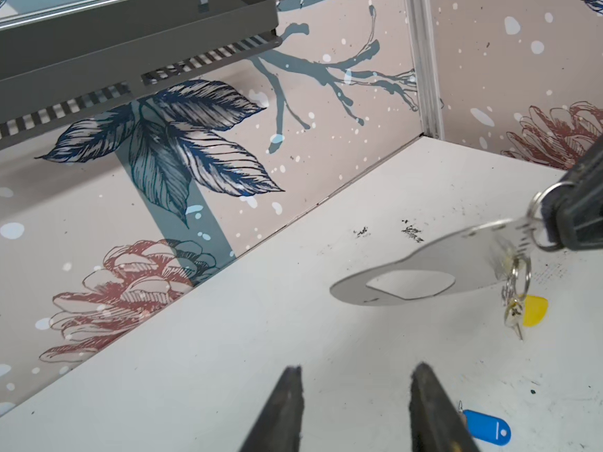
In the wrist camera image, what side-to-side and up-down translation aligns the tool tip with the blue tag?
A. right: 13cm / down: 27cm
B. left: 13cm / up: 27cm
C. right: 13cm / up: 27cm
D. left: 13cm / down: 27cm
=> A.
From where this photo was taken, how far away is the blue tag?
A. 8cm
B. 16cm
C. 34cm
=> C.
